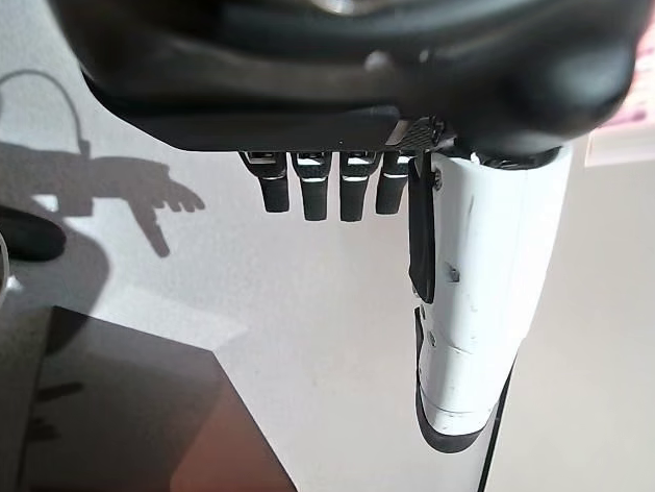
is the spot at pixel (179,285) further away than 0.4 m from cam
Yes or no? Yes.
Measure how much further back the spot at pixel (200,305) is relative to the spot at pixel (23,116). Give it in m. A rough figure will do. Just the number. 0.18
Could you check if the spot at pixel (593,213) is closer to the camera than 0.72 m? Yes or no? No.
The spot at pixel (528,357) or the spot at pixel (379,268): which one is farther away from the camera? spot at pixel (528,357)
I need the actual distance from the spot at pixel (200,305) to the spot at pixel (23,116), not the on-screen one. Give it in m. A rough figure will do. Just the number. 0.39
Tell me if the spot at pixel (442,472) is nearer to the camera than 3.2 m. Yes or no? Yes.
